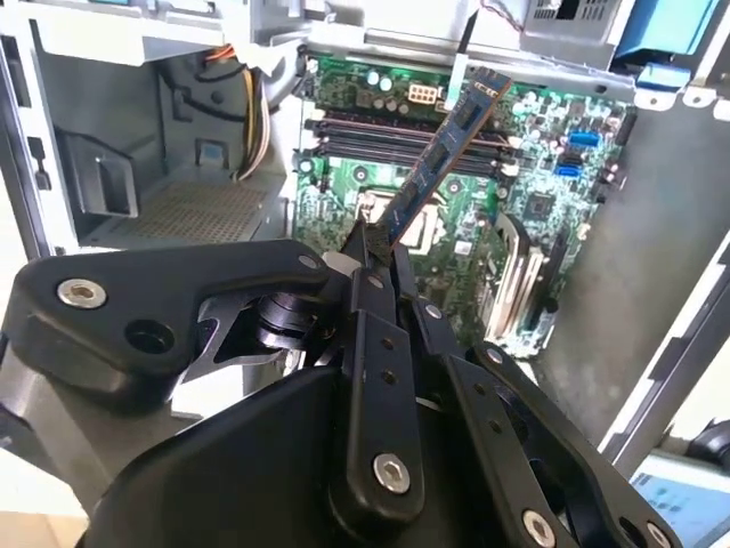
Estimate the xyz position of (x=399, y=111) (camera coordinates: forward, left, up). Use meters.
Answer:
(0.319, -0.026, 0.115)

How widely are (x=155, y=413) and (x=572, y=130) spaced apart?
1.142 feet

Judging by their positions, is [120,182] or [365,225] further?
[120,182]

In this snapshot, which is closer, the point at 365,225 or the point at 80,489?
the point at 80,489

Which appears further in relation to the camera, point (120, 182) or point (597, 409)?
point (597, 409)

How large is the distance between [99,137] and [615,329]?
14.06 inches

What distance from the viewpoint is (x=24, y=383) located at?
0.065 metres

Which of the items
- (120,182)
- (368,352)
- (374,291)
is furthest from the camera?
(120,182)

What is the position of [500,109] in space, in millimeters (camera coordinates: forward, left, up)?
(327, -99, 119)

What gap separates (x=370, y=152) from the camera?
0.340 metres

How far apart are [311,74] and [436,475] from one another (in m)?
0.305

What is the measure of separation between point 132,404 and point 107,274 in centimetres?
2.3

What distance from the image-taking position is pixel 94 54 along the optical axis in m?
0.186

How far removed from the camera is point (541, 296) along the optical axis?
1.320 feet

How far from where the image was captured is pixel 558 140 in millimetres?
336

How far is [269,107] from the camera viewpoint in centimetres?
33.9

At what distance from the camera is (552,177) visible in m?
0.352

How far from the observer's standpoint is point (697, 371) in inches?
9.74

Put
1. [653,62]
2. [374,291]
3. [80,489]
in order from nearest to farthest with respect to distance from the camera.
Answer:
[80,489], [374,291], [653,62]

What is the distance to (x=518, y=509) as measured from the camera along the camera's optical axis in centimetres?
6.5

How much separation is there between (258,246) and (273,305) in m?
0.014

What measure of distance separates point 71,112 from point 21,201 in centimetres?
4.7

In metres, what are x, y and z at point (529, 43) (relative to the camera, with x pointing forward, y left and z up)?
(0.296, -0.110, 0.152)
